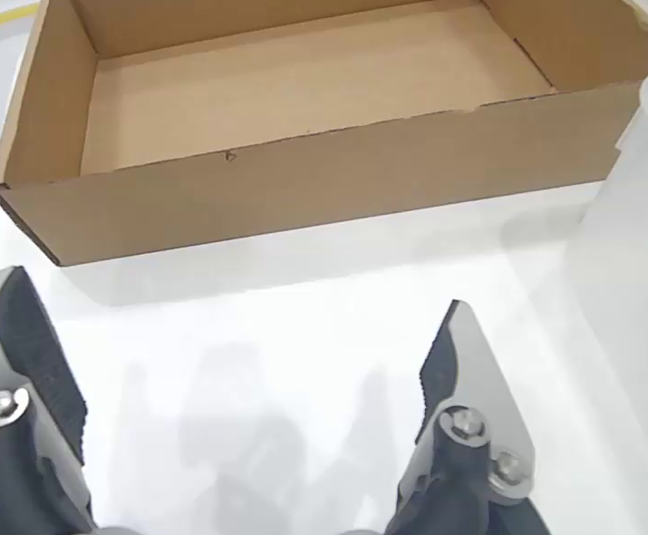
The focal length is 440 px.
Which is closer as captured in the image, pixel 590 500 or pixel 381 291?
pixel 590 500

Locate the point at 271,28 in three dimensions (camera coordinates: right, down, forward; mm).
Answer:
(-41, -189, 346)

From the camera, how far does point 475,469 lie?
0.08 m

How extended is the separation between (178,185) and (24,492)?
0.15 metres

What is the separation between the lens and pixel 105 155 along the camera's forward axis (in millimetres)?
265

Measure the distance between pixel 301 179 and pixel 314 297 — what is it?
5.8 cm

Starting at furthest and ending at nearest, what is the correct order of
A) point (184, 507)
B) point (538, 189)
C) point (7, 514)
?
point (538, 189)
point (184, 507)
point (7, 514)

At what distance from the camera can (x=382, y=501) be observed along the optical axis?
0.577ft

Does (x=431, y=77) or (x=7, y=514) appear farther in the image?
(x=431, y=77)

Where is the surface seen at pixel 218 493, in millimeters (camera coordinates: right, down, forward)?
(-42, 94, 170)

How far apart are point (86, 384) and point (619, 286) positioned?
0.23 metres

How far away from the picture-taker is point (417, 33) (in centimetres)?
34.4

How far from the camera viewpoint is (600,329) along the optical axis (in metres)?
0.22

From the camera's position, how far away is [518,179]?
0.25 metres

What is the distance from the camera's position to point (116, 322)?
205 millimetres

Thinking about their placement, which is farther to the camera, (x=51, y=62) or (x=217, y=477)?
(x=51, y=62)

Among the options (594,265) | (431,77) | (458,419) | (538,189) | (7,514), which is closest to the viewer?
(7,514)

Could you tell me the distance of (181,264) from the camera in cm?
22.6

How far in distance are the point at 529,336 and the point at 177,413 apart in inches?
6.43

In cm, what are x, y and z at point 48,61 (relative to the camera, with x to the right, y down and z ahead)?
(-16.1, -12.5, 23.0)

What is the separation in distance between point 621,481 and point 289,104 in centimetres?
26.1

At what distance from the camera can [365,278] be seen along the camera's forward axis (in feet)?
0.75
